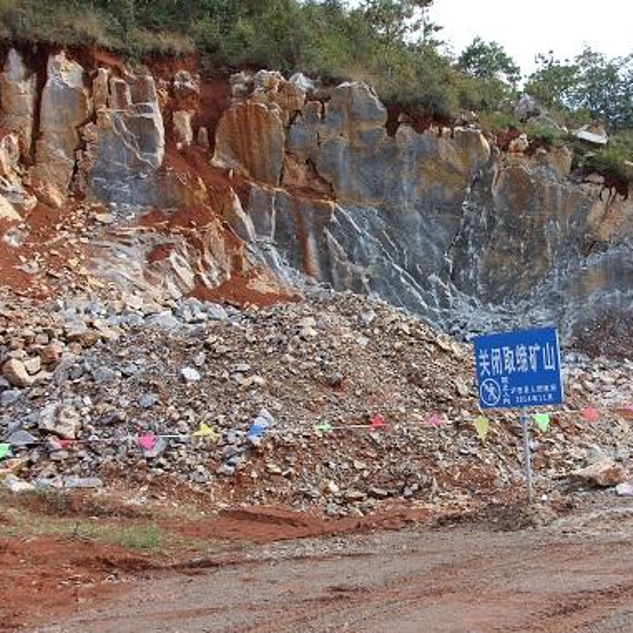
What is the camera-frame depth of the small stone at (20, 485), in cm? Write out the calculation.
Edge pixels: (5, 480), (34, 491)
True size parallel to the image plane ≈ 33.8 cm
Size in pixels = √((34 − 5)² + (491 − 480)²) = 31 px
Focal length ≈ 850 px
Depth = focal length × true size / size in pixels = 850 × 33.8 / 31 = 926.8 cm
